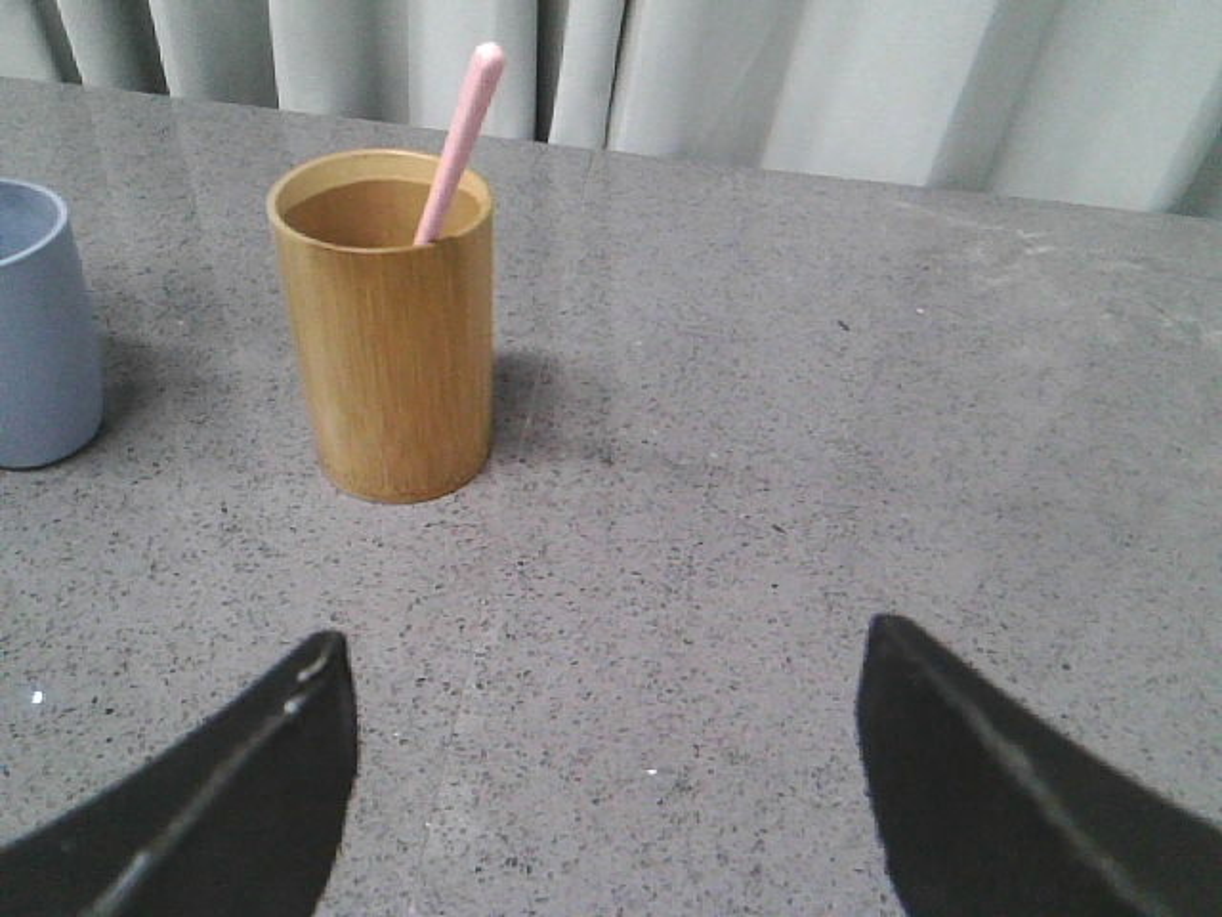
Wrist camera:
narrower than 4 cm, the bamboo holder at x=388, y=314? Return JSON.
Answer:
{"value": false}
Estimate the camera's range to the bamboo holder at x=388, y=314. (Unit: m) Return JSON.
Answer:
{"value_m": 0.341}
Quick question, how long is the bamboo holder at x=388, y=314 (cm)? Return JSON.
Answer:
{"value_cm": 14.5}
